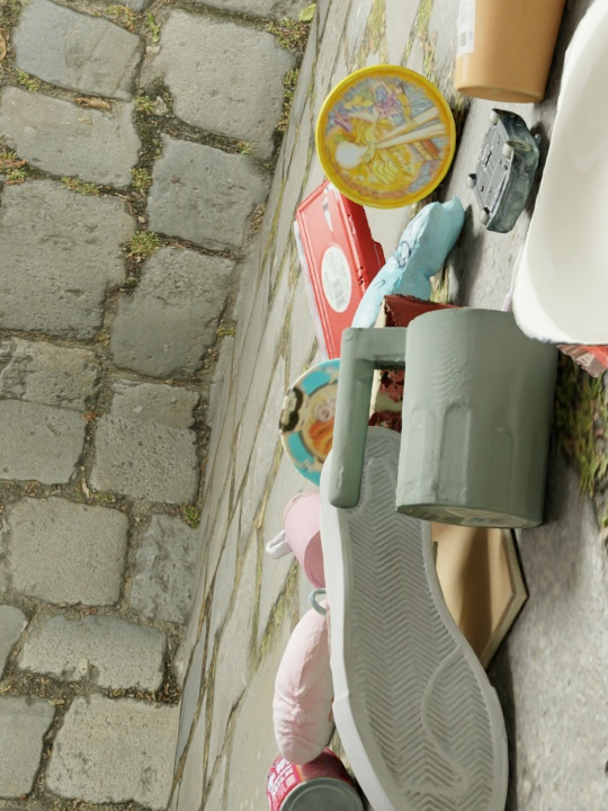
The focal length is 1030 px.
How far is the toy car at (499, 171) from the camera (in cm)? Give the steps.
Edges: (523, 119), (484, 225)
Physical span: about 7.1 cm
Apparent span = sqrt((523 - 484)^2 + (225 - 119)^2) = 113 px
Depth = focal length * physical span / apparent span = 1030 * 7.1 / 113 = 64.7 cm
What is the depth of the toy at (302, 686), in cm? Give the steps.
Edges: (304, 614), (304, 764)
Physical span: about 11.8 cm
Apparent span = 764 - 614 = 150 px
Depth = focal length * physical span / apparent span = 1030 * 11.8 / 150 = 81.0 cm
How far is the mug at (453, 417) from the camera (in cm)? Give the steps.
Edges: (334, 419), (550, 419)
Physical span: about 11.7 cm
Apparent span = 550 - 334 = 216 px
Depth = focal length * physical span / apparent span = 1030 * 11.7 / 216 = 55.8 cm
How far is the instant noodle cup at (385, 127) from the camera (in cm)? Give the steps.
Edges: (385, 64), (385, 209)
Physical span: about 12.9 cm
Apparent span = 209 - 64 = 145 px
Depth = focal length * physical span / apparent span = 1030 * 12.9 / 145 = 91.6 cm
